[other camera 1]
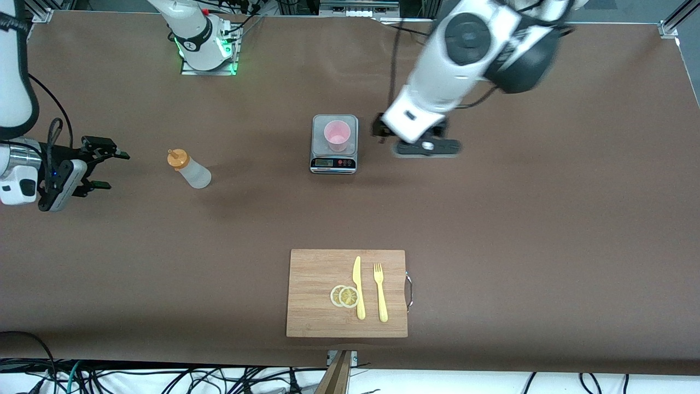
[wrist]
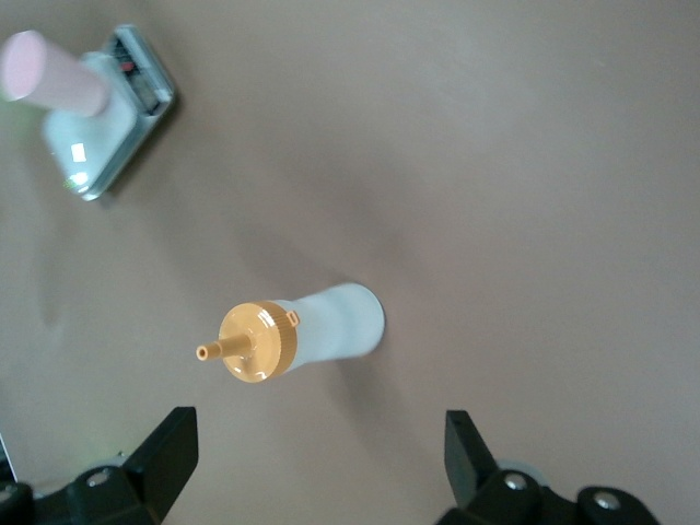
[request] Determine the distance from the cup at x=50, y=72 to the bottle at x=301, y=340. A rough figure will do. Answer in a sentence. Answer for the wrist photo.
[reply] The bottle at x=301, y=340 lies at a distance from the cup at x=50, y=72 of about 445 mm.
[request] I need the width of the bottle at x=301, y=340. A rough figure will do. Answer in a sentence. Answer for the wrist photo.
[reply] From the image, the width of the bottle at x=301, y=340 is estimated at 49 mm.
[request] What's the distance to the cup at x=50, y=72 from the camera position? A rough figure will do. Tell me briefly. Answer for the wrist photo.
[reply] The depth of the cup at x=50, y=72 is 471 mm.
